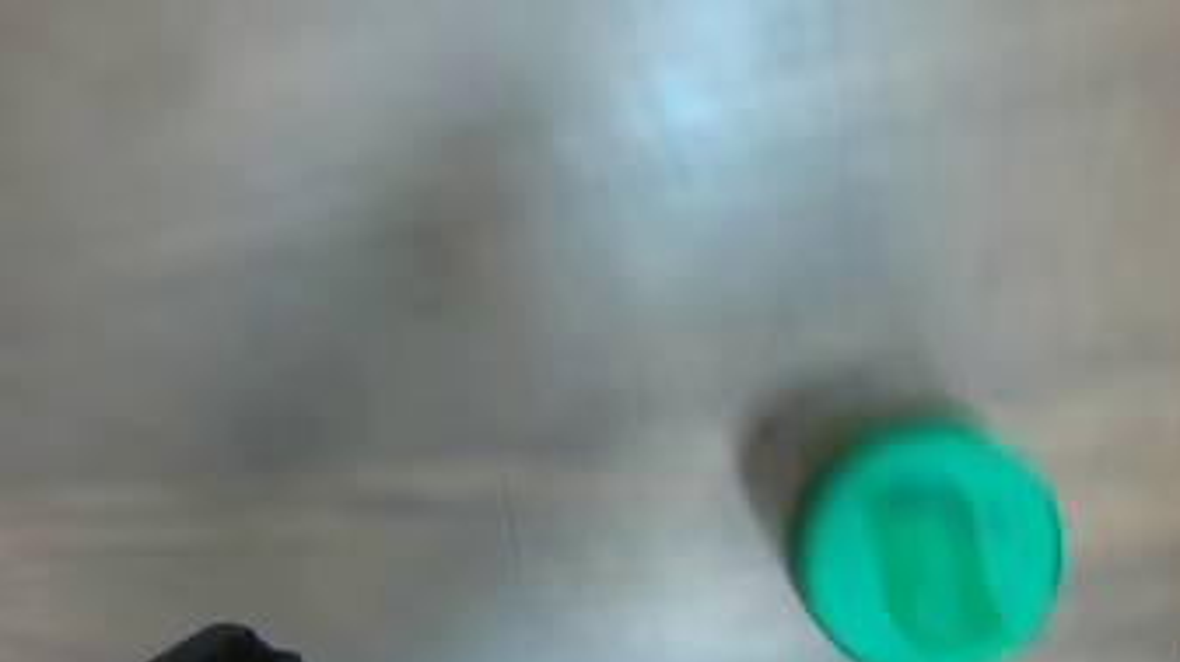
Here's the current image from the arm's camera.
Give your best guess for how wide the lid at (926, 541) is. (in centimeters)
Roughly 6.3 centimeters.
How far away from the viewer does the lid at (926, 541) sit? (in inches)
Roughly 10.9 inches.
